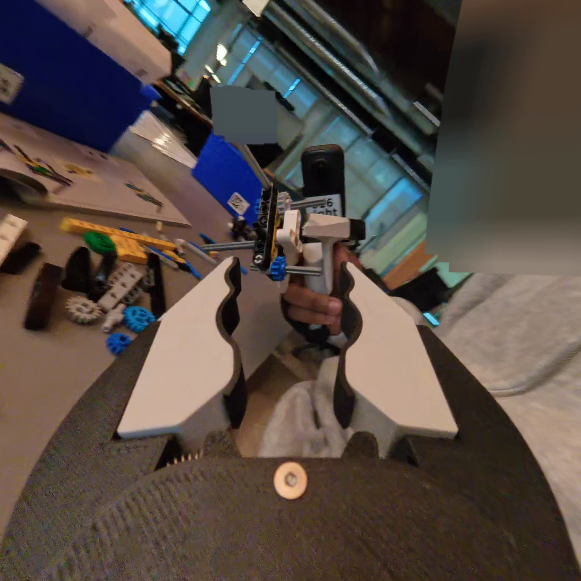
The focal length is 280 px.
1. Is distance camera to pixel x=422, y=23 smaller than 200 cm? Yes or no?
No.
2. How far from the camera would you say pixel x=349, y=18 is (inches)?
The depth is 163.5 in.
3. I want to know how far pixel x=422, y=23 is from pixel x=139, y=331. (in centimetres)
About 470.6 cm apart.
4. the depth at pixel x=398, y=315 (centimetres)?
It's 9.5 cm away.
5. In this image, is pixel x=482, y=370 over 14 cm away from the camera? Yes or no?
Yes.
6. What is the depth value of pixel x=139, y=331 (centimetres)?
That's 18.6 cm.
